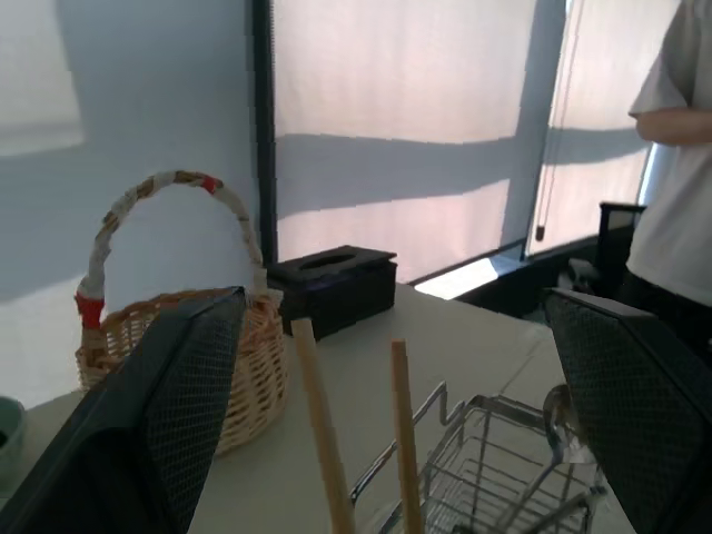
Pixel x=571, y=309 or pixel x=289, y=85, farther from camera?
=> pixel x=289, y=85
Tell me which of pixel x=48, y=52 and pixel x=259, y=404 is more distant from the lens.
=> pixel x=48, y=52
Nearer to camera: pixel x=668, y=269, or pixel x=36, y=104?
=> pixel x=36, y=104
Based on this photo, what's the distance between pixel x=36, y=104 and pixel x=146, y=303?
=> around 14.4 inches
Could you estimate how far pixel x=146, y=303 is from the camera?
=> around 19.8 inches
Any idea how far pixel x=668, y=269 is from pixel x=571, y=309?
=> around 40.8 inches
